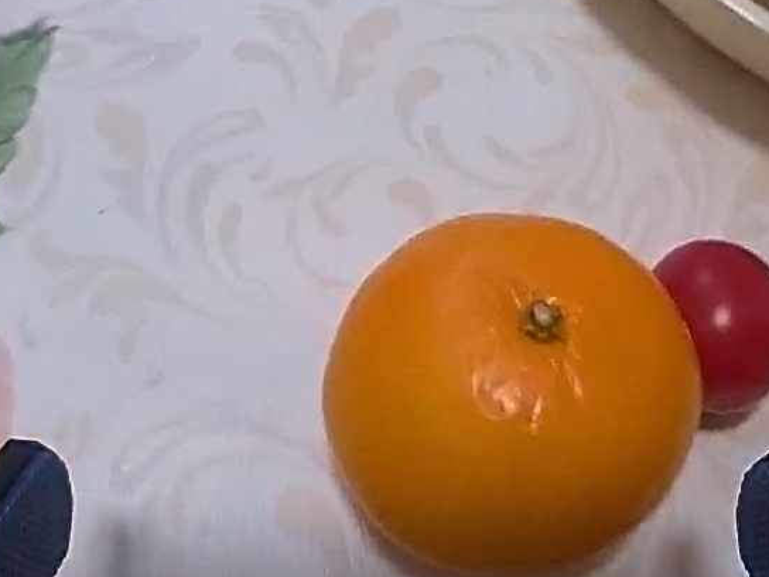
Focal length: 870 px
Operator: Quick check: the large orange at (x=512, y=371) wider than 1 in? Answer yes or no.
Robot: yes
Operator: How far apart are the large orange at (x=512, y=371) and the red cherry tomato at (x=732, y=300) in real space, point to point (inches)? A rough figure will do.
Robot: 2 in
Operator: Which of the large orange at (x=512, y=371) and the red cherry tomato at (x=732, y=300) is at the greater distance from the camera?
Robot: the red cherry tomato
